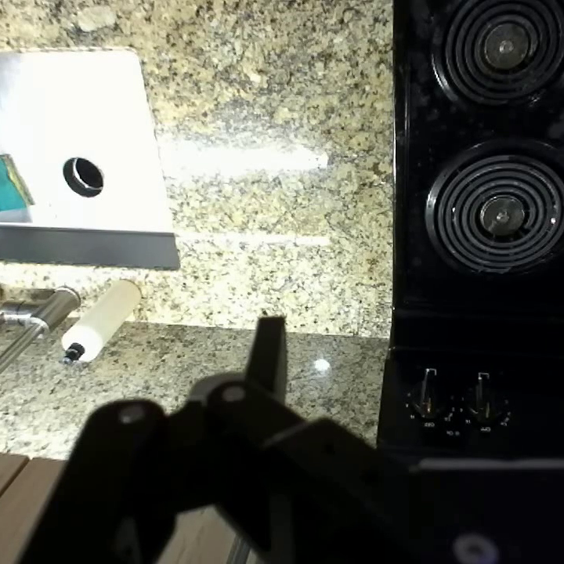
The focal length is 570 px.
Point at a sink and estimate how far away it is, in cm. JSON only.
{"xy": [59, 140], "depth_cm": 94.5}
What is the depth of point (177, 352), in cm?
101.1
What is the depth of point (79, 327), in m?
0.952
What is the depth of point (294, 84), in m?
0.816
